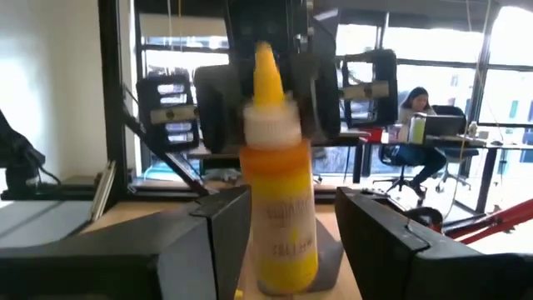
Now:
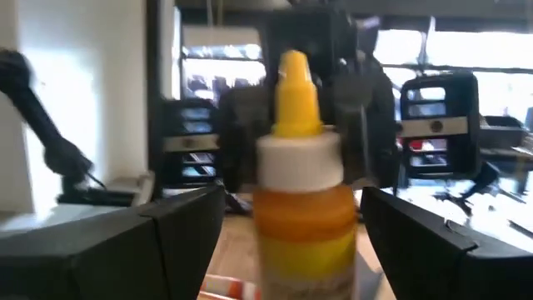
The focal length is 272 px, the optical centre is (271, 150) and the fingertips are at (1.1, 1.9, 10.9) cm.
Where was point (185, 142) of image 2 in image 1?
[168, 114]
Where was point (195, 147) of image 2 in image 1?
[177, 117]
